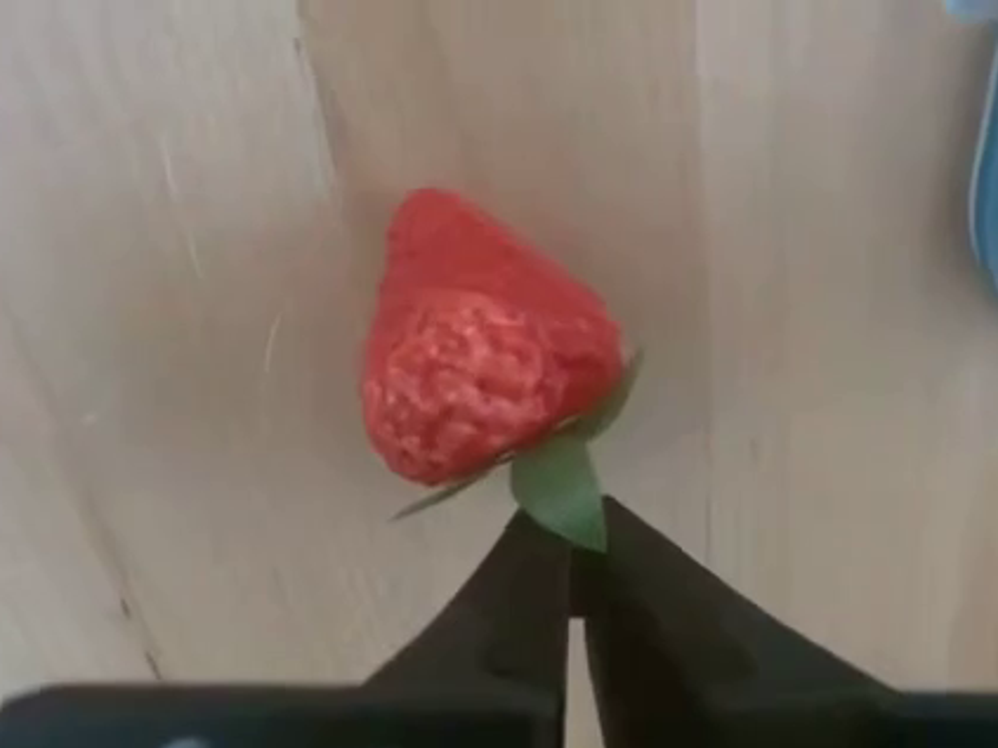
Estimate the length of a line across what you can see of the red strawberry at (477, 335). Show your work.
Physical size ≈ 2.9 cm
Endpoints: (387, 460), (536, 256)
Size in pixels = √((536 − 387)² + (460 − 256)²) = 253 px
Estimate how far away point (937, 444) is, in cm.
11.9
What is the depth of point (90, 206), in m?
0.092
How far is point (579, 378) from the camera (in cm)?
8.0
